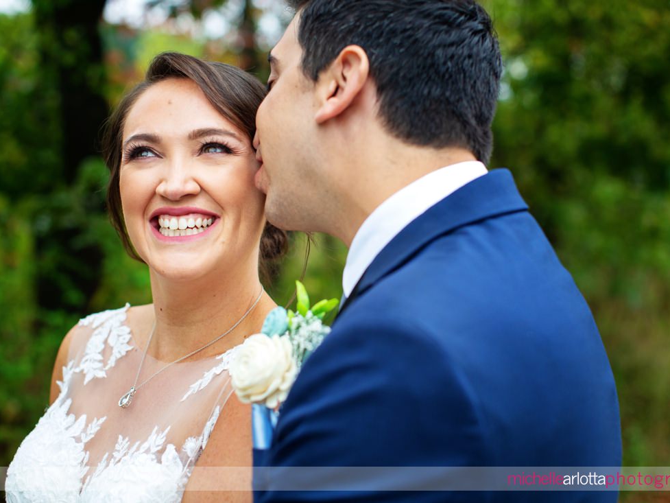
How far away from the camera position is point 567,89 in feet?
19.6

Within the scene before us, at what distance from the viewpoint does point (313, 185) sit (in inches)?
69.8

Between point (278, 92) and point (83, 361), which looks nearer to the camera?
point (278, 92)

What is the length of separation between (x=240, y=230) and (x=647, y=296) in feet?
23.4

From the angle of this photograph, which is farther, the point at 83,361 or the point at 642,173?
the point at 642,173

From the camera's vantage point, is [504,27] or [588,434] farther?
[504,27]

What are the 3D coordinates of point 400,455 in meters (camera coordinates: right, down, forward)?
(0.12, 0.38, 1.31)

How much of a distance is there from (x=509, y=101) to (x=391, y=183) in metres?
5.35

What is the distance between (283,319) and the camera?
1.86m

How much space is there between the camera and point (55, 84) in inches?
238

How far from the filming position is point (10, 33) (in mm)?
6126

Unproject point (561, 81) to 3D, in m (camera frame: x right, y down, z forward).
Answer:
(1.93, -1.45, 5.93)

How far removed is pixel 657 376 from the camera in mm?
7189

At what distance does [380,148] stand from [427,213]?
0.68 feet

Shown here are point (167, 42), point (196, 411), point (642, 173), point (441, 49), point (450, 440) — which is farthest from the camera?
point (167, 42)

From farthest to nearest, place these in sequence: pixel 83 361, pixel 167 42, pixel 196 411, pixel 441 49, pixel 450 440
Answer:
pixel 167 42, pixel 83 361, pixel 196 411, pixel 441 49, pixel 450 440

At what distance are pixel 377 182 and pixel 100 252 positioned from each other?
4.74 m

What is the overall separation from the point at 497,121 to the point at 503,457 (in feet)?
18.8

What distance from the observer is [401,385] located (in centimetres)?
129

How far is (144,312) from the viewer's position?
3.09 metres

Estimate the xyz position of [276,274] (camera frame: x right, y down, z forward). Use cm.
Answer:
(-31, 12, 361)

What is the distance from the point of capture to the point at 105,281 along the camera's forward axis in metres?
5.36

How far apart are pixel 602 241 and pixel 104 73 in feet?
16.2
